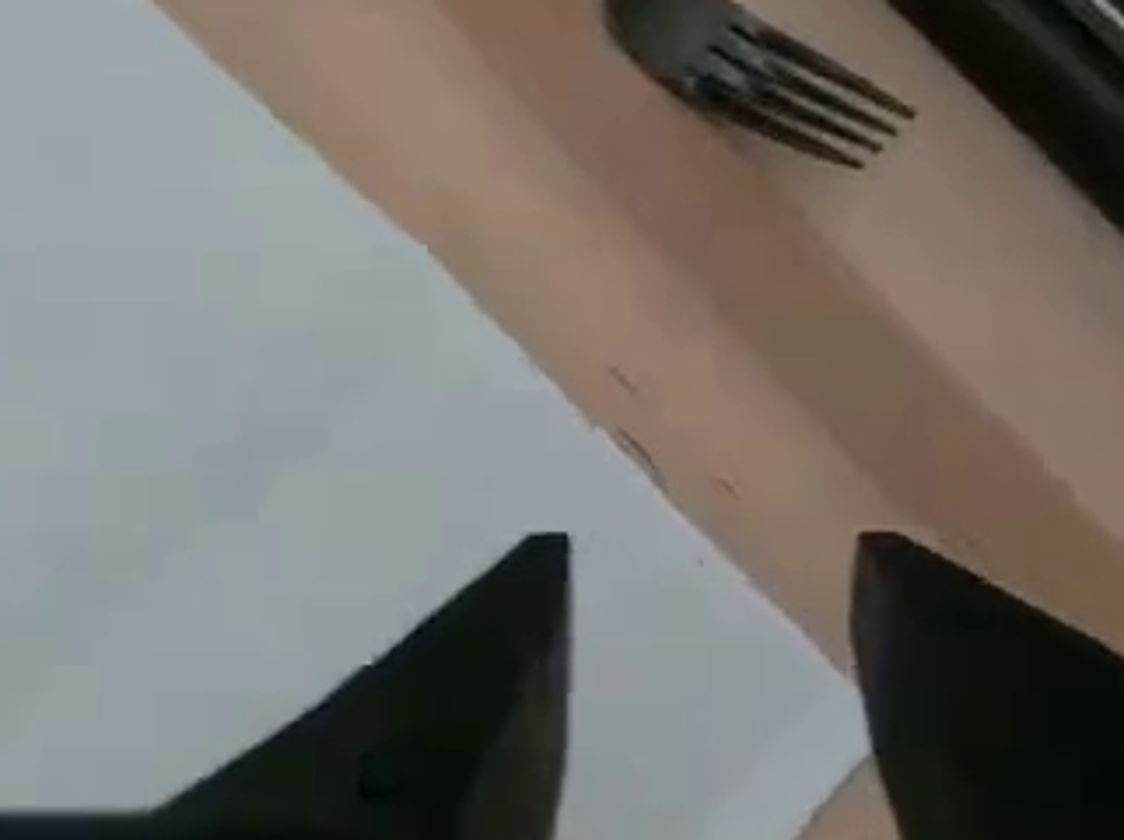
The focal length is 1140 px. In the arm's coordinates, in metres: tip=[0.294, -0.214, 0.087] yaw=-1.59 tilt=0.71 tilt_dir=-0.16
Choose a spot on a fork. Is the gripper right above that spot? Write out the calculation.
Fork: pixel (747, 75)
Where the gripper would land: (595, 665)
Offset right in the image ≈ 0.030 m
Offset up in the image ≈ 0.117 m
Image right, in the arm's axes = (cos(yaw), sin(yaw)) = (cos(-1.59), sin(-1.59)) = (-0.019, -1.000)
Image up, in the arm's axes = (-sin(yaw), cos(yaw)) = (1.000, -0.019)
Move = offset right * image right + offset up * image up = 0.030 * (-0.019, -1.000) + 0.117 * (1.000, -0.019) = (0.116, -0.032) m
Target = tip + move = (0.294, -0.214) + (0.116, -0.032) = (0.410, -0.246) m
Distance to move = sqrt(0.116^2 + (-0.032)^2) = 0.120 m
Lined up (within 0.02 m)? 0.120 >= 0.02, so no
